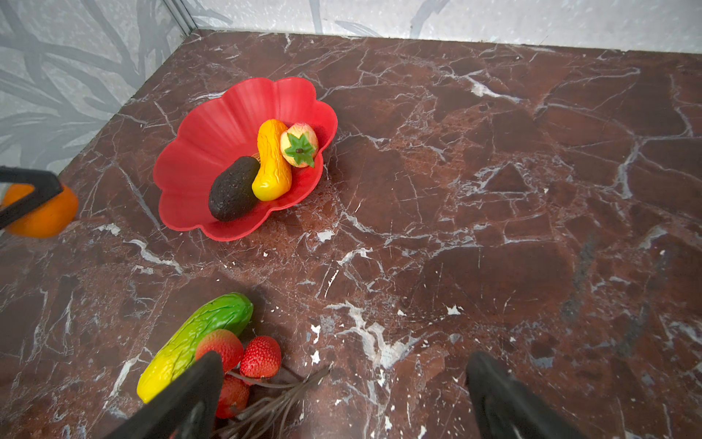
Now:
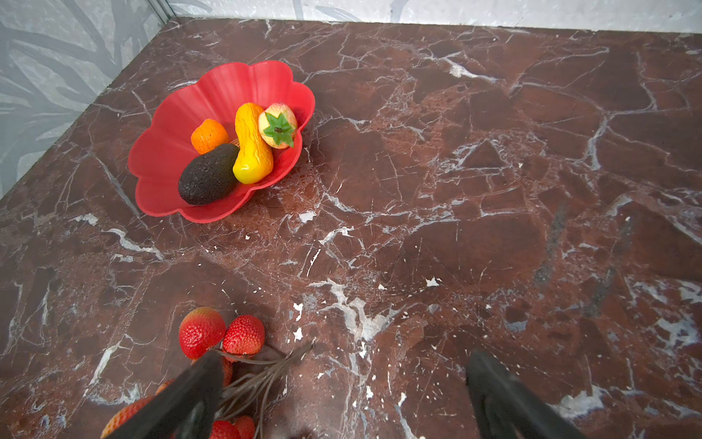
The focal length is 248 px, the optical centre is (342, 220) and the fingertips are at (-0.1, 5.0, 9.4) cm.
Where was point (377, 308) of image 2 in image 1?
[397, 334]
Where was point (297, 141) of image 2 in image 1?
[318, 162]
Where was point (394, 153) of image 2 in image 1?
[414, 174]
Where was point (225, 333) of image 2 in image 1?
[243, 356]
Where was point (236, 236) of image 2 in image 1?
[254, 253]
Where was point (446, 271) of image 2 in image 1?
[468, 299]
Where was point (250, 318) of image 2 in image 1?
[266, 340]
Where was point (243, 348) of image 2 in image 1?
[261, 372]
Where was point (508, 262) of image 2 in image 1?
[533, 292]
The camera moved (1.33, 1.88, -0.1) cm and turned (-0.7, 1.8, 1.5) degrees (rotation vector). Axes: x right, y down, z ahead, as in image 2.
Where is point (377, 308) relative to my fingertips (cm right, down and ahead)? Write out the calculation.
Match in image 1: (397, 334)
Lens distortion: small
With the camera's turn undone = (397, 334) rotated by (0.7, -1.8, -1.5) degrees = (391, 328)
Parallax in y = 328 - 308 = 20 px
Pixels from centre = 328 - 220 = 108 px
Depth = (focal length · move down - pixels from centre · move ahead) / parallax = (248 · 1.88 - 108 · (-0.1)) / 20 = (466.24 - (-10.8)) / 20 = 477.04 / 20 = 23.9 cm
Right of the camera ≈ 3.4 cm
Down from the camera ≈ 7.9 cm
Offset = (right, down, depth) - fingertips = (3.4, 7.9, 23.9) - (-0.1, 5.0, 9.4) = (3.5, 2.9, 14.5) cm
Between the fingers? no
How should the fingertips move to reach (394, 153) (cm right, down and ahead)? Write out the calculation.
Match in image 1: (414, 174)
Lens distortion: small, but non-square pixels can throw off triangulation
Depth by eye ≈ 31.9 cm
Right of the camera ≈ 6.8 cm
Down from the camera ≈ -8.1 cm
Offset = (right, down, depth) - fingertips = (6.8, -8.1, 31.9) - (-0.1, 5.0, 9.4) = (6.9, -13.1, 22.5) cm
Between the fingers? no
